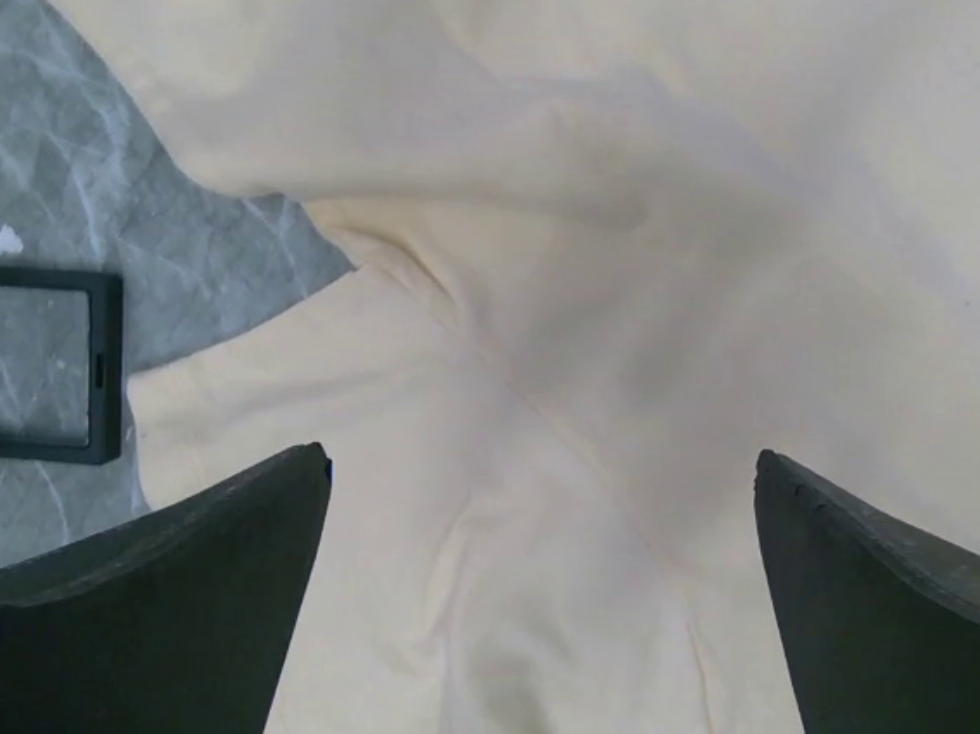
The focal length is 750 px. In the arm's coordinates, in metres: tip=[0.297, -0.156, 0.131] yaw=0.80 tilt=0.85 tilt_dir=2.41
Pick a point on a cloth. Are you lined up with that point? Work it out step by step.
Cloth: at (827, 211)
Where the gripper would land if lowered straight down: (568, 416)
Offset right in the image ≈ 0.084 m
Offset up in the image ≈ 0.069 m
Image right, in the arm's axes = (cos(yaw), sin(yaw)) = (cos(0.80), sin(0.80)) = (0.697, 0.717)
Image up, in the arm's axes = (-sin(yaw), cos(yaw)) = (-0.717, 0.697)
Move = offset right × image right + offset up × image up = 0.084 × (0.697, 0.717) + 0.069 × (-0.717, 0.697) = (0.009, 0.108) m
Target = tip + move = (0.297, -0.156) + (0.009, 0.108) = (0.306, -0.048) m
Distance to move = √(0.009² + 0.108²) = 0.108 m
Lined up (within 0.02 m)? 0.108 ≥ 0.02, so no
